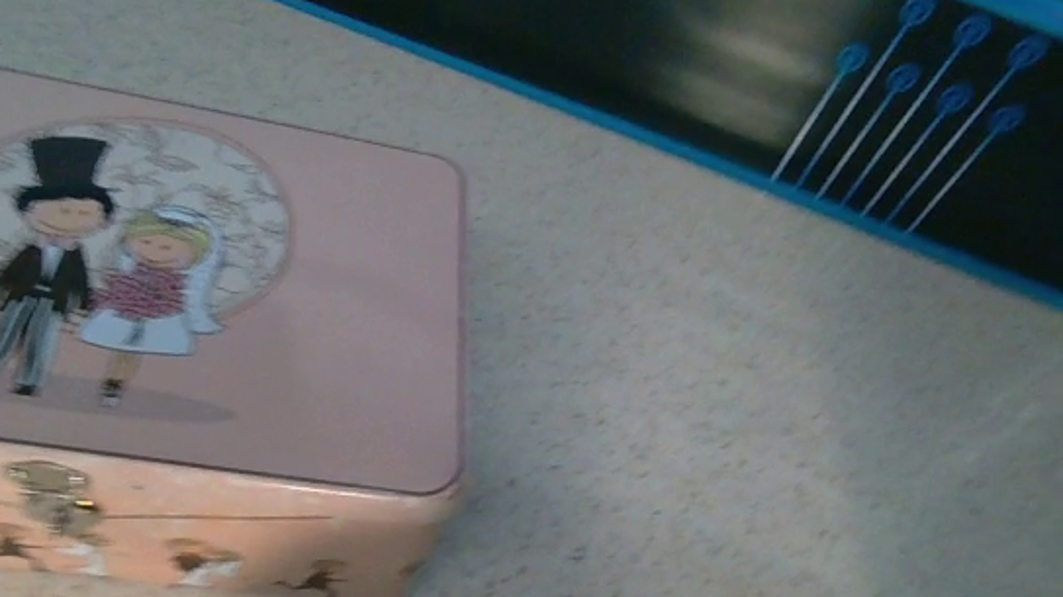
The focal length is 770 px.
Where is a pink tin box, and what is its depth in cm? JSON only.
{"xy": [139, 337], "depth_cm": 24.1}
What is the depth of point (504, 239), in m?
0.448
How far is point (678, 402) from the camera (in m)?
0.400
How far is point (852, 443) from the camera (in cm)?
41.2
